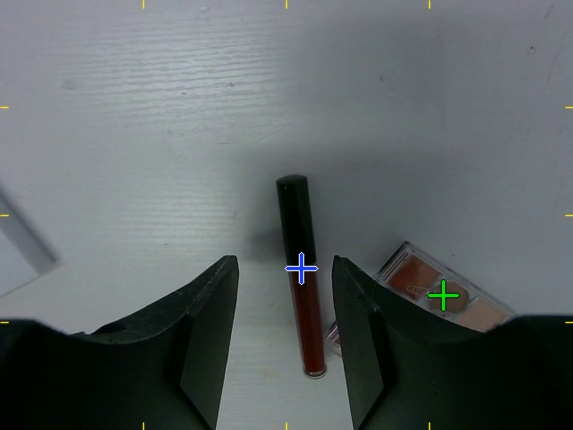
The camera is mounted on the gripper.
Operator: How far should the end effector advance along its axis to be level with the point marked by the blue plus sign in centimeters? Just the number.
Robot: 0.5
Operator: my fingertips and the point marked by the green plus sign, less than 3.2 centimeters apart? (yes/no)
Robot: no
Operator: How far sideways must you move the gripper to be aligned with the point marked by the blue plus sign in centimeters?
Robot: 0.9 right
